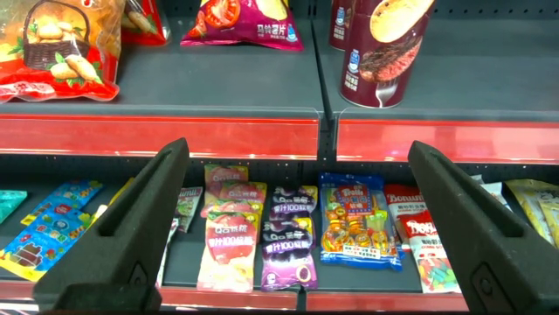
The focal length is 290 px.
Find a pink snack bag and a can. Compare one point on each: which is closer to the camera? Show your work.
Pink snack bag: pixel (233, 21), depth ≈ 36.7 cm
Can: pixel (389, 22), depth ≈ 23.2 cm
Depths: 23.2 < 36.7
Answer: can
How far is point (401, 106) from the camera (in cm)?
28.2
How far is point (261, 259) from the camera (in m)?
0.59
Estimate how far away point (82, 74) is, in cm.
28.6
